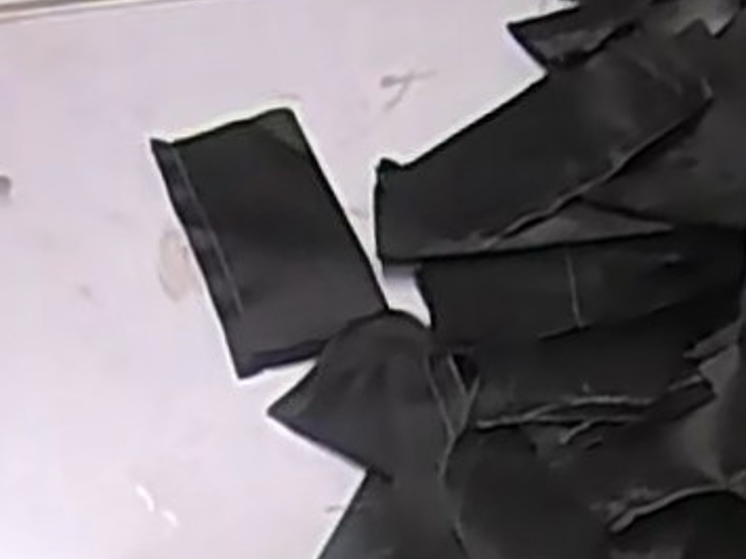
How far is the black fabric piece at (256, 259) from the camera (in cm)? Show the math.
Edges: (225, 125), (316, 359)
Real size ≈ 8.6 cm
Size in the image = √((316 - 225)² + (359 - 125)²) = 251 px
Focal length ≈ 1530 px
Depth = focal length · real size / size in the image = 1530 · 8.6 / 251 = 52.4 cm
